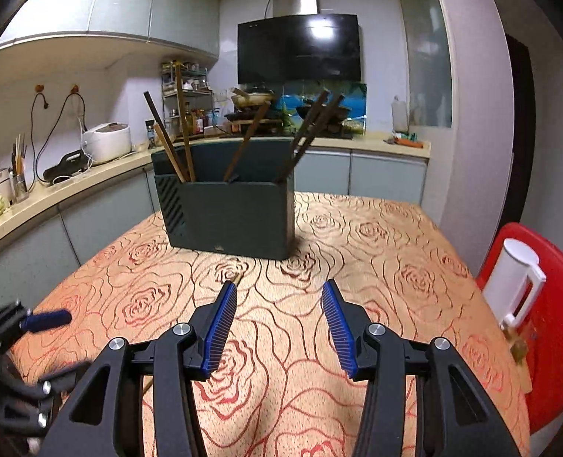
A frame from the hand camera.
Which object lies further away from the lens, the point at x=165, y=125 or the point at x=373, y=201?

the point at x=165, y=125

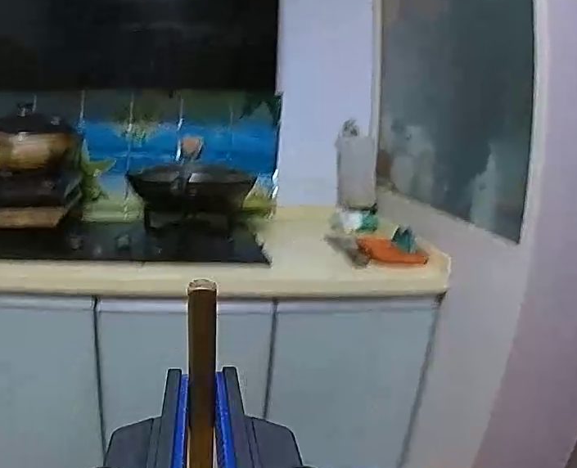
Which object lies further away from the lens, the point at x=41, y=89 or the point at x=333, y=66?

the point at x=333, y=66

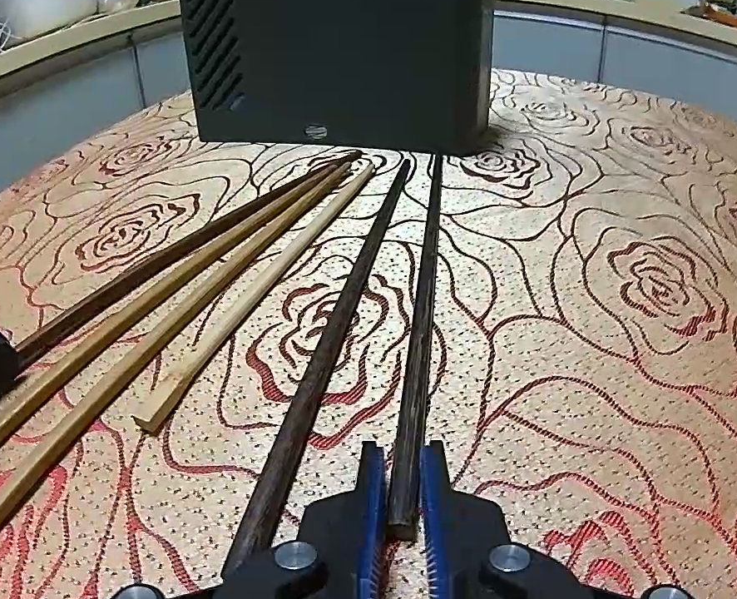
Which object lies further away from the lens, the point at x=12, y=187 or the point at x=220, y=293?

the point at x=12, y=187

